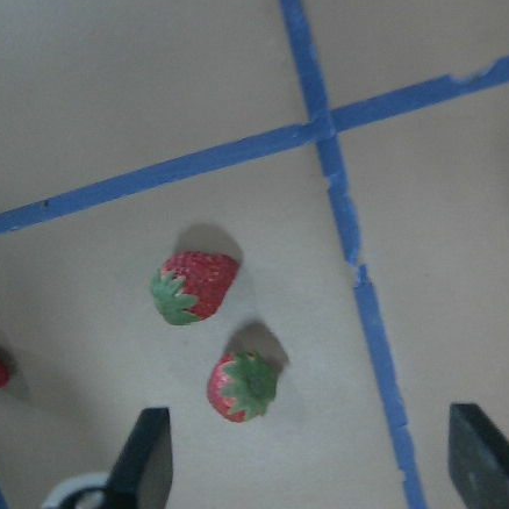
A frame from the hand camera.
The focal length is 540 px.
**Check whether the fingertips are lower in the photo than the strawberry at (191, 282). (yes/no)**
yes

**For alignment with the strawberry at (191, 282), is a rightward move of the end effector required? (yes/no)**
no

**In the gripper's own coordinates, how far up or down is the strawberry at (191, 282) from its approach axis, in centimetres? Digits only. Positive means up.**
2.8

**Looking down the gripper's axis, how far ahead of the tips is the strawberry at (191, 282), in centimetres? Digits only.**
7.6

